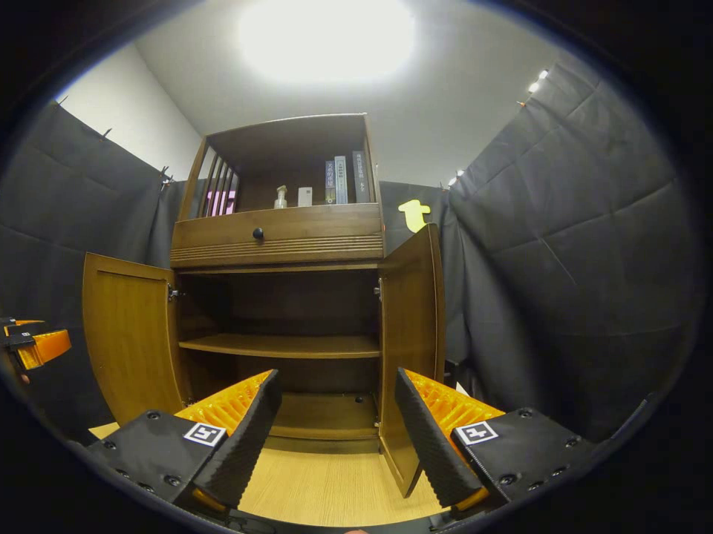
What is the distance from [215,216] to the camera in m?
0.54

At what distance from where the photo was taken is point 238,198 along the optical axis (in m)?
0.94

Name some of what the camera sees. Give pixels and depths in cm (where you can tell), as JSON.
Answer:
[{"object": "pale wooden floor", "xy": [321, 489]}, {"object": "small pump bottle", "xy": [281, 196], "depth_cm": 80.6}, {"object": "single flat shelf", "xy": [281, 345], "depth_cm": 59.0}]

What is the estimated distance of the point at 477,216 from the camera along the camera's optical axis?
45.56 inches

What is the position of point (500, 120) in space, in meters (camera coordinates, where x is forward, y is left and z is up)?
(1.533, -1.394, 1.561)

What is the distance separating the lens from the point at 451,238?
139.5 cm

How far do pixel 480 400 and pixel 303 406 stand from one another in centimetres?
89.1

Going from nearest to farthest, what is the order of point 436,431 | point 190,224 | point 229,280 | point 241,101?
point 436,431 → point 190,224 → point 229,280 → point 241,101

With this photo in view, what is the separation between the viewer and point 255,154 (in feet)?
2.67

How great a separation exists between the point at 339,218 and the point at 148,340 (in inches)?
22.64

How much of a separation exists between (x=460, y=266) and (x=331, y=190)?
0.95 meters

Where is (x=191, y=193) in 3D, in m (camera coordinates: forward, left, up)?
(0.587, 0.509, 0.267)

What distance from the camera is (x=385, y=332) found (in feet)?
1.59

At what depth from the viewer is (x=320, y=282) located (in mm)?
865

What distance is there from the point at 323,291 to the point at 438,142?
2.04m

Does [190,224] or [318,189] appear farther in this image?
[318,189]

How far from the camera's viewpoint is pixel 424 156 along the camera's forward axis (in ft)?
6.31

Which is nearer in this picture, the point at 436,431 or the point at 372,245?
the point at 436,431
